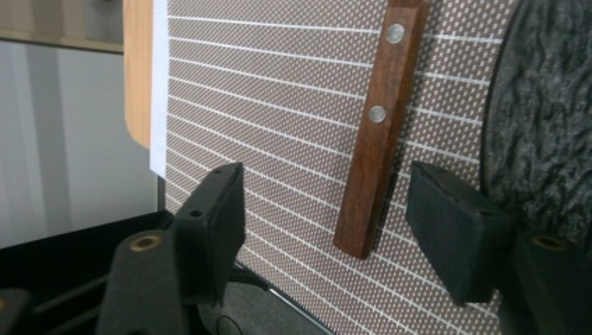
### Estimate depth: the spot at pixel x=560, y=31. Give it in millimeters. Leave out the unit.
69

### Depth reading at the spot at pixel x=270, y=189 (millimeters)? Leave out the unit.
166

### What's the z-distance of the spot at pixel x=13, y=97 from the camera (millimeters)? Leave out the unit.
914

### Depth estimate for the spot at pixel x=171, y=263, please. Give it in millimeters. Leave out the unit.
63

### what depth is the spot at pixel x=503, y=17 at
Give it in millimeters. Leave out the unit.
92

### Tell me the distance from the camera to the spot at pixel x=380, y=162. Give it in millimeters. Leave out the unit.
114

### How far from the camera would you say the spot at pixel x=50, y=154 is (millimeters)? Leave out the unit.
1013

